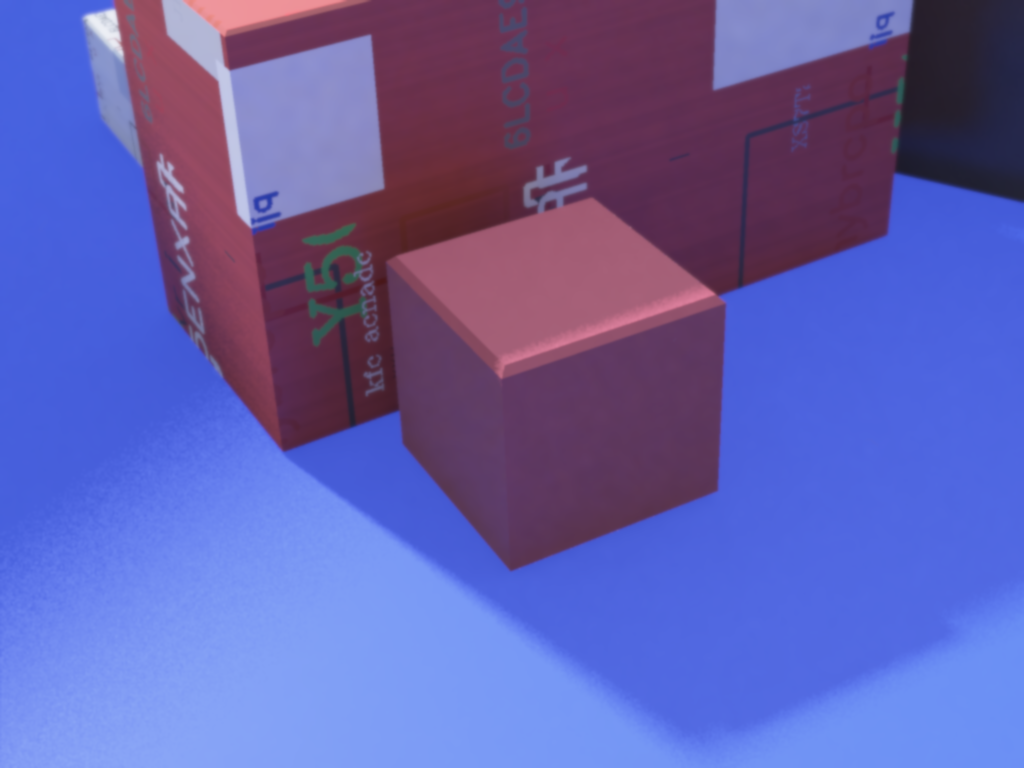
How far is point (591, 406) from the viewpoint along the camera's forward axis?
0.984 feet

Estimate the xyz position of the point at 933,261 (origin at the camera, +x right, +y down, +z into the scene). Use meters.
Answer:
(0.099, -0.029, 0.399)

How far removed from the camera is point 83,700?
0.290m

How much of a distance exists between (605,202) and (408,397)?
6.2 cm

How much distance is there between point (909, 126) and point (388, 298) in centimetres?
15.9

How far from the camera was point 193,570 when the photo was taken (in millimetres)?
317

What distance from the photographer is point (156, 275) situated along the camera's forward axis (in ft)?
1.332

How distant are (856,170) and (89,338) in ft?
0.589

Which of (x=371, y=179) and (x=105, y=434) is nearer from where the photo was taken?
(x=371, y=179)

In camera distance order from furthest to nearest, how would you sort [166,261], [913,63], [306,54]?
[913,63] > [166,261] > [306,54]

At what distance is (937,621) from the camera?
29.8 centimetres

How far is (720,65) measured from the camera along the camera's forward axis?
0.355 meters

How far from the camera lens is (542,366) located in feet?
0.950

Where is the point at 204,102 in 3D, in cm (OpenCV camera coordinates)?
(-5.7, -5.2, 31.6)

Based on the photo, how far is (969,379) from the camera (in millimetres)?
359

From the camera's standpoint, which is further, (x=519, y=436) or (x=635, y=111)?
(x=635, y=111)

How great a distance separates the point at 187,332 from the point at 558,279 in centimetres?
10.9
